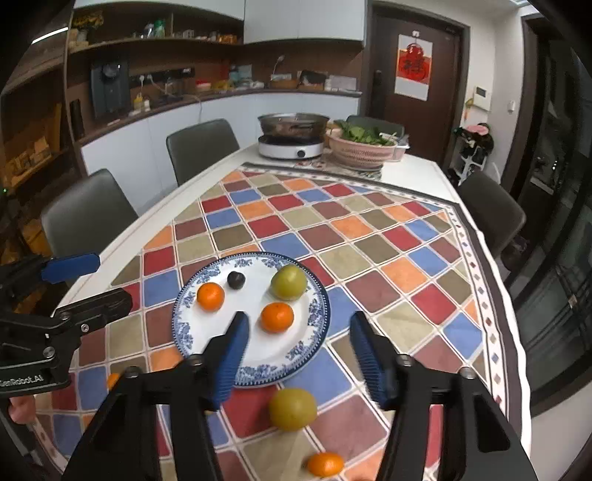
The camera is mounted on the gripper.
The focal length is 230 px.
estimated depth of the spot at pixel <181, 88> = 45.6 in.
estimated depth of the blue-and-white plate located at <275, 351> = 10.2 in.
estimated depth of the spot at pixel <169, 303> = 12.0 in.
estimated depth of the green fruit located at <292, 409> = 6.8 in.
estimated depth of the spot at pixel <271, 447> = 6.8 in.
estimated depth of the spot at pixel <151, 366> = 9.0 in.
